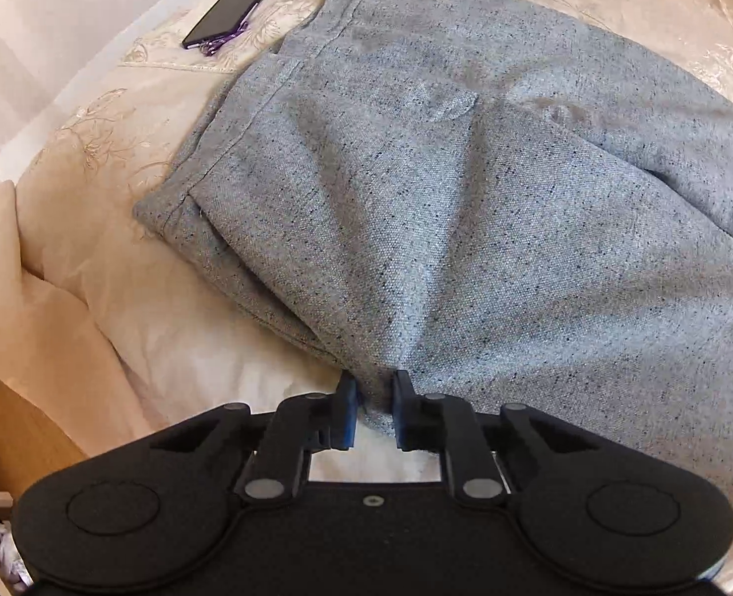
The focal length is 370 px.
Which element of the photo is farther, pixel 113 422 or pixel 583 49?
pixel 583 49

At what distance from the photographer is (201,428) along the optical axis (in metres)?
0.083

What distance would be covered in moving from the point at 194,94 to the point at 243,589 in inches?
15.65

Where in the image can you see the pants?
(470, 208)

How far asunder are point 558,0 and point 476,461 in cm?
49.5

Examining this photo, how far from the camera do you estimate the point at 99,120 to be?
322 millimetres

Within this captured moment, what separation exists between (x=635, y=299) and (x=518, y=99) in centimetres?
16.0

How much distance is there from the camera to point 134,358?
21.5 centimetres

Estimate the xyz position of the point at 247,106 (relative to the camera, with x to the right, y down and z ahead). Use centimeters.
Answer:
(-9.5, -15.1, 25.5)

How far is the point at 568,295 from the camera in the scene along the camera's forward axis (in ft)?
0.525

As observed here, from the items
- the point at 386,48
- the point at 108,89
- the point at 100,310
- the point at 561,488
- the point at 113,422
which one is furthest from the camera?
the point at 108,89

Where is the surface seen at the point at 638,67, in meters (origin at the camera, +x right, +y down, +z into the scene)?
(0.253, -0.216, 0.226)

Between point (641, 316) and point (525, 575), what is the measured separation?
0.547ft

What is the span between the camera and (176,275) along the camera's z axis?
0.233 m

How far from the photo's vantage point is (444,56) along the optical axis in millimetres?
248

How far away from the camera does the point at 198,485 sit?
0.057m

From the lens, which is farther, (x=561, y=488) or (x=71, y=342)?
(x=71, y=342)

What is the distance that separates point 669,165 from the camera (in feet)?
0.609
